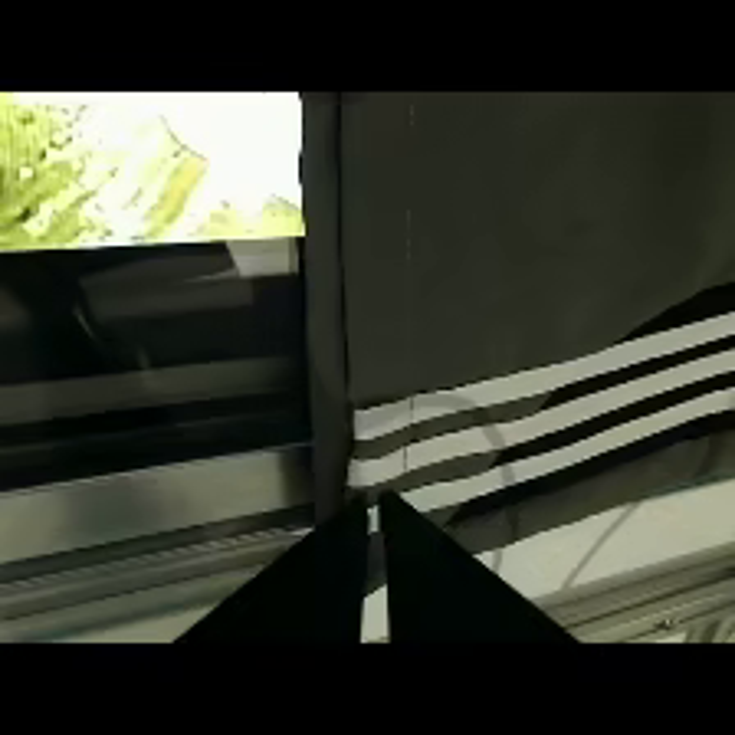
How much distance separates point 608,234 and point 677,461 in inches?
4.63

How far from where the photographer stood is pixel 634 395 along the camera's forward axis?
0.997ft

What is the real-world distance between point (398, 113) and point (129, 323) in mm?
95

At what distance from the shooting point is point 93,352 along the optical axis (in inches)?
8.77

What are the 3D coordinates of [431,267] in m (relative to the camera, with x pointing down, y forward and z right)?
(-0.035, 0.244, 0.027)

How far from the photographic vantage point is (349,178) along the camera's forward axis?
0.724 ft

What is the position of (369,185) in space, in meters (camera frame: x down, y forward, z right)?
(-0.055, 0.224, 0.007)

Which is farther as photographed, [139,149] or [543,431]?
[543,431]

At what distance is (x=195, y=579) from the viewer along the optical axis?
269 mm

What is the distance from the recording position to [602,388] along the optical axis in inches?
11.64

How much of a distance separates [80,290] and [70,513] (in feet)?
0.237

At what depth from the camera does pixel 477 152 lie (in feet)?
0.758

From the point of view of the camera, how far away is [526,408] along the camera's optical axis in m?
0.286

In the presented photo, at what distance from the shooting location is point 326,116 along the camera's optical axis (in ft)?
0.689

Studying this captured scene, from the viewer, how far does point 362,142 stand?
0.712ft

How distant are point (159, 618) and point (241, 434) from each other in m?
0.074

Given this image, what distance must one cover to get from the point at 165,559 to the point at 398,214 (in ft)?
0.444

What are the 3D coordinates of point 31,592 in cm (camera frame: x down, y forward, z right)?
(6.7, 24.8, -9.8)

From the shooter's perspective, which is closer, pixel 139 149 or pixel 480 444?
pixel 139 149

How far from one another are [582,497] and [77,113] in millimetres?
234
